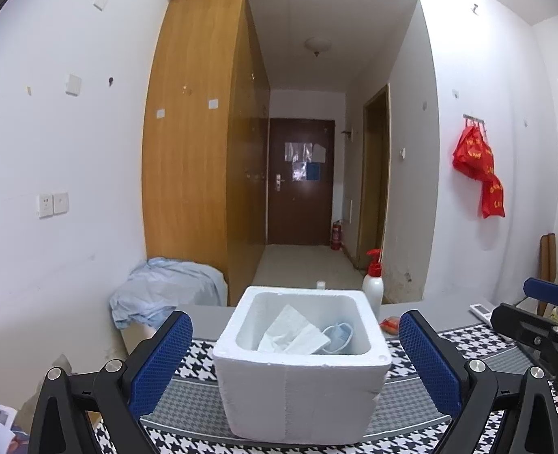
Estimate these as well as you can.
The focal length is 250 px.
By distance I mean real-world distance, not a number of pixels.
**what is distance between the spot at pixel (373, 105) and the spot at pixel (285, 61)**
1.24 m

**The spot at pixel (292, 129) is how far from the spot at pixel (325, 362)?**
3.95 m

**Which is farther from the spot the photo was taken from, the spot at pixel (250, 139) or the spot at pixel (285, 61)?**
the spot at pixel (285, 61)

**Which sits in front relative to the camera, the spot at pixel (373, 105) or the spot at pixel (292, 129)?**
the spot at pixel (373, 105)

**Please give distance of the spot at pixel (199, 208) from the spot at pixel (250, 139).**
0.99 m

**Please tell me the depth of the spot at pixel (325, 362) as seen from the camera.**
0.21 m

**Could you check which is nearer to the camera, the spot at pixel (199, 208) or the spot at pixel (299, 56)?**
the spot at pixel (199, 208)

